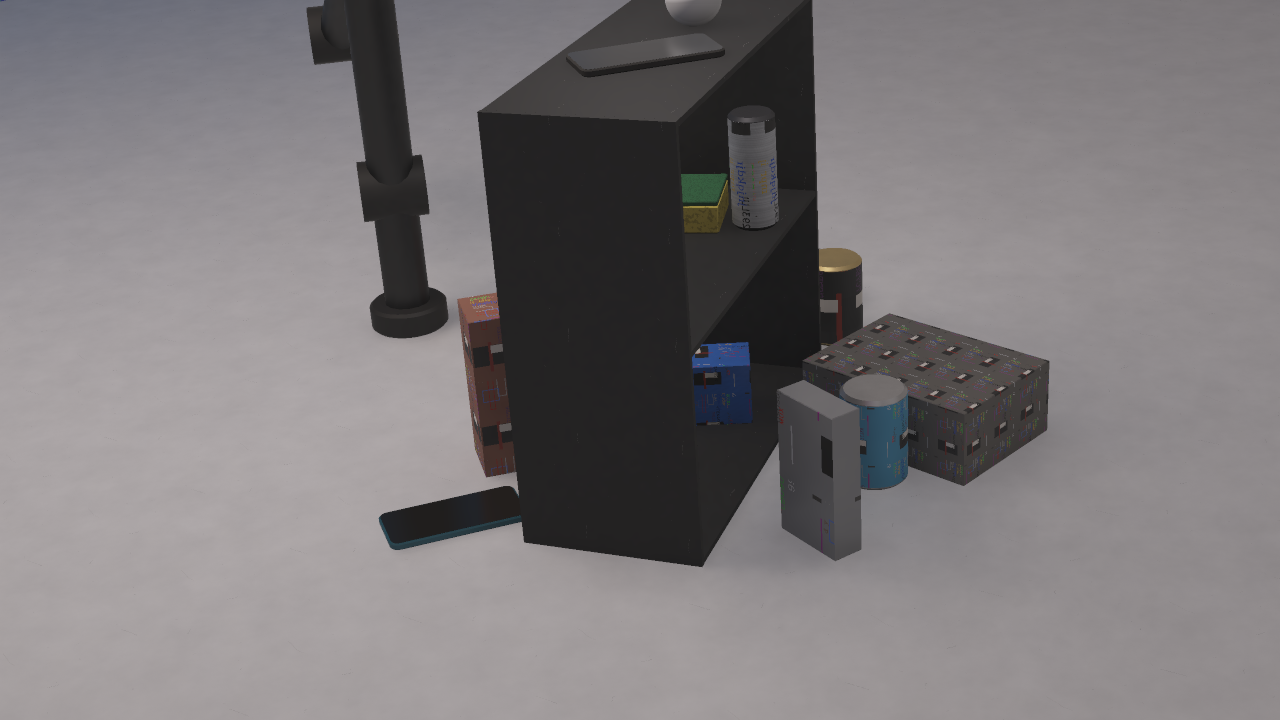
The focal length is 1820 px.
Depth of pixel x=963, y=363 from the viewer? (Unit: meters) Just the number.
2.07
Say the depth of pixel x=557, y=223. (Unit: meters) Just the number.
1.77
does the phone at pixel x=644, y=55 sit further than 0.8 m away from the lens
yes
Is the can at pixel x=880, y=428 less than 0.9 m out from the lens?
no
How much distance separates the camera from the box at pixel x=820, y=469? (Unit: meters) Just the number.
1.85
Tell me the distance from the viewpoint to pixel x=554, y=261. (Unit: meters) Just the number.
1.79
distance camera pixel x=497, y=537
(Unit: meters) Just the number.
1.96
